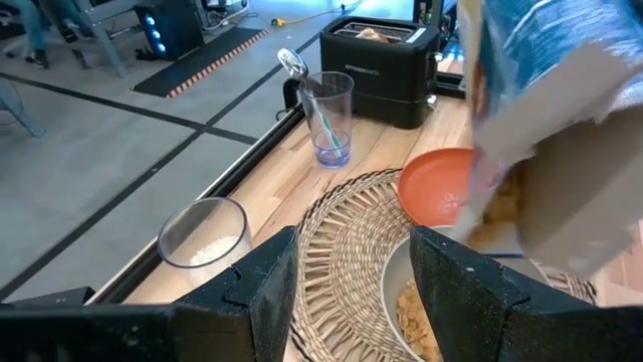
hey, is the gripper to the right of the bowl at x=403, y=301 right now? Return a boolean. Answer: false
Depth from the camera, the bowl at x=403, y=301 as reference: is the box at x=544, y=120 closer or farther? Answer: closer
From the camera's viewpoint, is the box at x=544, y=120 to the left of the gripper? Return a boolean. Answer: false
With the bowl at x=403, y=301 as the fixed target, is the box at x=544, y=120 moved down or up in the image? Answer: down
